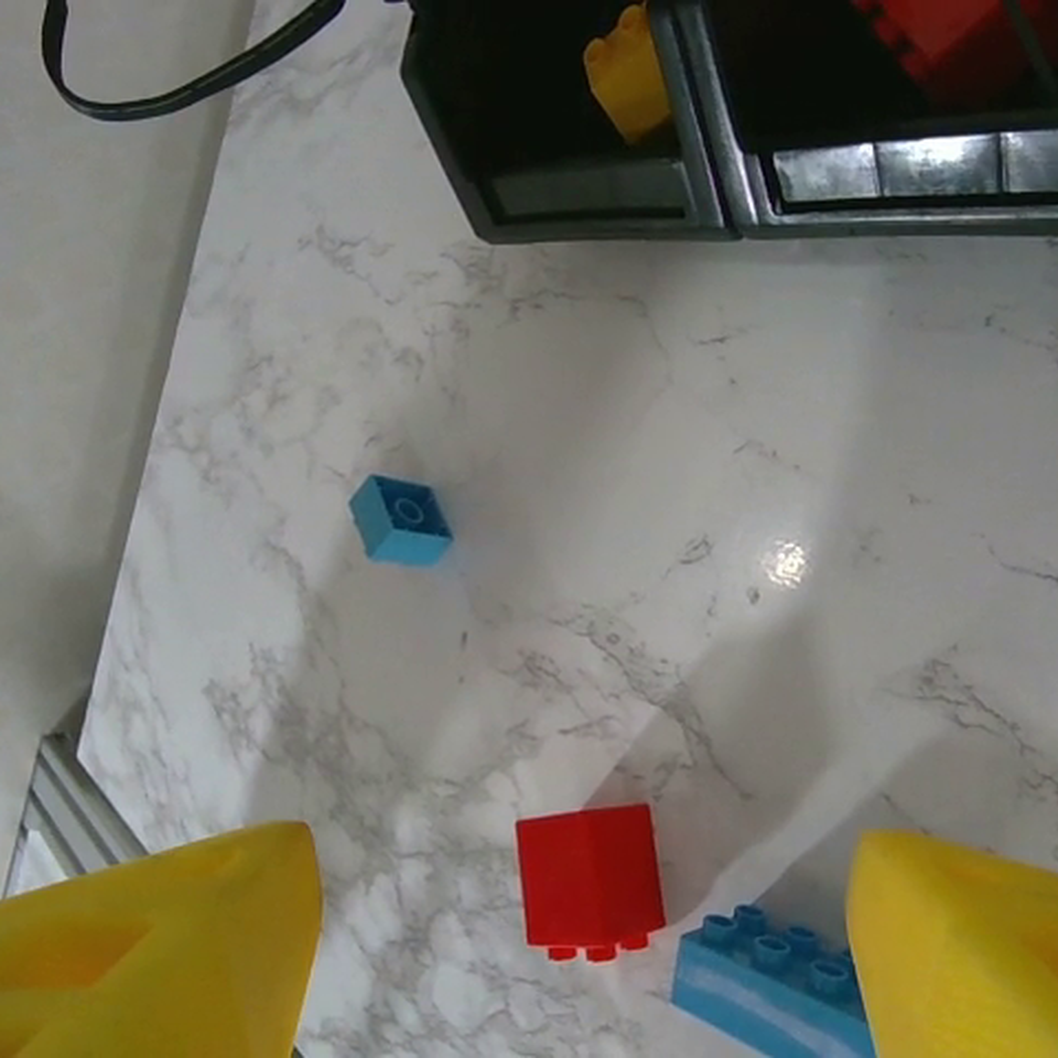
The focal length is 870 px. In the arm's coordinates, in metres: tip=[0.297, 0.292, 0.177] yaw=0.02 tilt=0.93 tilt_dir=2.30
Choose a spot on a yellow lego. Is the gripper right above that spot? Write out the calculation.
Yellow lego: pixel (620, 60)
Spot straight below the gripper: (1026, 795)
Error right in the image ≈ -0.088 m
Error up in the image ≈ 0.235 m
Image right, in the arm's axes = (cos(yaw), sin(yaw)) = (cos(0.02), sin(0.02)) = (1.000, 0.020)
Image up, in the arm's axes = (-sin(yaw), cos(yaw)) = (-0.020, 1.000)
Move = error right · image right + error up · image up = -0.088 · (1.000, 0.020) + 0.235 · (-0.020, 1.000) = (-0.093, 0.233) m
New position = tip + move = (0.297, 0.292) + (-0.093, 0.233) = (0.204, 0.525) m
Length of the move = √((-0.093)² + 0.233²) = 0.251 m
Lined up (within 0.02 m)? 0.251 ≥ 0.02, so no
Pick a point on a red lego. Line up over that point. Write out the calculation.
Red lego: pixel (591, 893)
Spot straight below the gripper: (1026, 795)
Error right in the image ≈ -0.115 m
Error up in the image ≈ -0.031 m
Image right, in the arm's axes = (cos(yaw), sin(yaw)) = (cos(0.02), sin(0.02)) = (1.000, 0.020)
Image up, in the arm's axes = (-sin(yaw), cos(yaw)) = (-0.020, 1.000)
Move = error right · image right + error up · image up = -0.115 · (1.000, 0.020) + (-0.031) · (-0.020, 1.000) = (-0.114, -0.033) m
New position = tip + move = (0.297, 0.292) + (-0.114, -0.033) = (0.183, 0.259) m
Length of the move = √((-0.114)² + (-0.033)²) = 0.119 m
Lined up before moving (within 0.02 m)? 0.119 ≥ 0.02, so no
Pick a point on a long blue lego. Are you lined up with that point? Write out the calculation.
Long blue lego: pixel (768, 986)
Spot straight below the gripper: (1026, 795)
Error right in the image ≈ -0.057 m
Error up in the image ≈ -0.046 m
Image right, in the arm's axes = (cos(yaw), sin(yaw)) = (cos(0.02), sin(0.02)) = (1.000, 0.020)
Image up, in the arm's axes = (-sin(yaw), cos(yaw)) = (-0.020, 1.000)
Move = error right · image right + error up · image up = -0.057 · (1.000, 0.020) + (-0.046) · (-0.020, 1.000) = (-0.056, -0.047) m
New position = tip + move = (0.297, 0.292) + (-0.056, -0.047) = (0.241, 0.245) m
Length of the move = √((-0.056)² + (-0.047)²) = 0.073 m
Lined up (within 0.02 m)? 0.073 ≥ 0.02, so no
